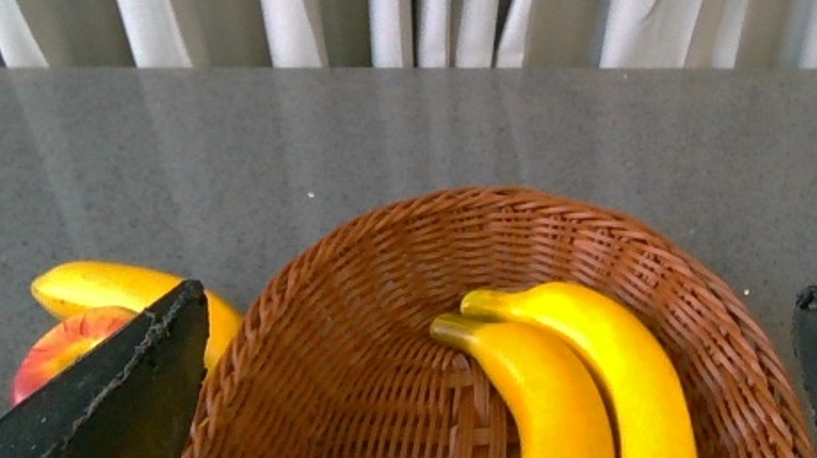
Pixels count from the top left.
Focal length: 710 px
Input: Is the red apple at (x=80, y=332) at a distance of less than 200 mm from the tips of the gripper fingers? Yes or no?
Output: No.
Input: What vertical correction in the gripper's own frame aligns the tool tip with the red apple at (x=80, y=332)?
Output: Down 183 mm.
